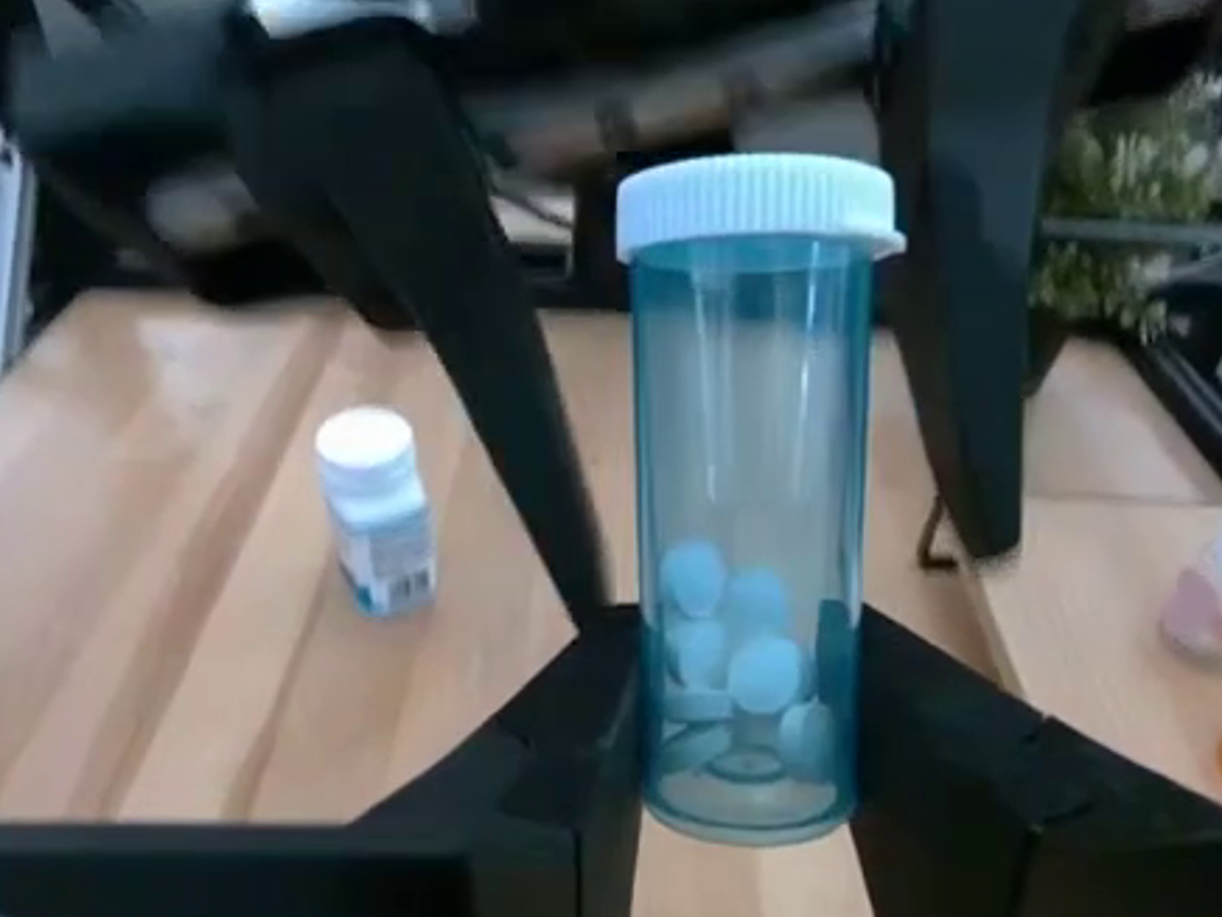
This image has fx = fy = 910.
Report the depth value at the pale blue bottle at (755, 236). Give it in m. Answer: I'd estimate 0.080 m.
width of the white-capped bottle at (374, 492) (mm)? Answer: Looks like 38 mm.
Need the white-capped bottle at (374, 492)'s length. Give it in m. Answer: Estimated 0.092 m.
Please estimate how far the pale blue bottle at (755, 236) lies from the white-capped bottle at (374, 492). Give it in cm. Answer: It's about 31.4 cm.
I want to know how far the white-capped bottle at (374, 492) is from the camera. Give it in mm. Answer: 369 mm, roughly.
